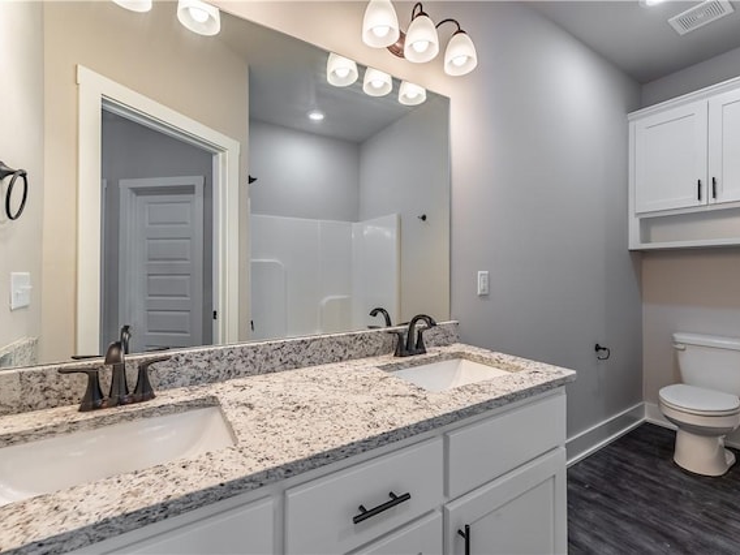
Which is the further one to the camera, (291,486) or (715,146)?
(715,146)

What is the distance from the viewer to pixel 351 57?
4.42 feet

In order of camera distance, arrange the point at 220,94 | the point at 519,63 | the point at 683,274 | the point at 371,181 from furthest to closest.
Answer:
the point at 683,274, the point at 519,63, the point at 371,181, the point at 220,94

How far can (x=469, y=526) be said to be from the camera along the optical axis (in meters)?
0.85

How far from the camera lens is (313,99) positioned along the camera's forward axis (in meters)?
1.29

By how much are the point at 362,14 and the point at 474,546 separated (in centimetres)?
182

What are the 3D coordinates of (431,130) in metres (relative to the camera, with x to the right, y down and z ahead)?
(0.28, -0.68, 1.59)

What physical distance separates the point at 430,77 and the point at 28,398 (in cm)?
178

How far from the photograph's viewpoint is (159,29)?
993 mm

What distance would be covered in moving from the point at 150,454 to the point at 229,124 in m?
0.98

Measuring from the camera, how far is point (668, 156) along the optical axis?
2.29 metres

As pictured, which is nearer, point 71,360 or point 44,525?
point 44,525

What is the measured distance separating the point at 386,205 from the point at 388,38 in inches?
24.0

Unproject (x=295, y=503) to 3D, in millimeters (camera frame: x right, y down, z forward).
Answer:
(-135, 405, 613)

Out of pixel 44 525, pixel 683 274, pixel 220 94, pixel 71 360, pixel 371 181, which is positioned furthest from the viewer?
pixel 683 274

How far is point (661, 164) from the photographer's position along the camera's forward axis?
7.62 feet

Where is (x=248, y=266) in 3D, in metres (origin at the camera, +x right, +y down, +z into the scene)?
(-0.41, -0.04, 1.16)

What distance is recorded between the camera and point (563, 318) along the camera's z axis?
2.04 metres

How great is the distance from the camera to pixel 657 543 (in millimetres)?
1448

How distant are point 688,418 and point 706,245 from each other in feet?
3.61

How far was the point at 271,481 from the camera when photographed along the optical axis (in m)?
0.58

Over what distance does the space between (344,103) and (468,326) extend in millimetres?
1133

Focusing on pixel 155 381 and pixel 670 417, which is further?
pixel 670 417
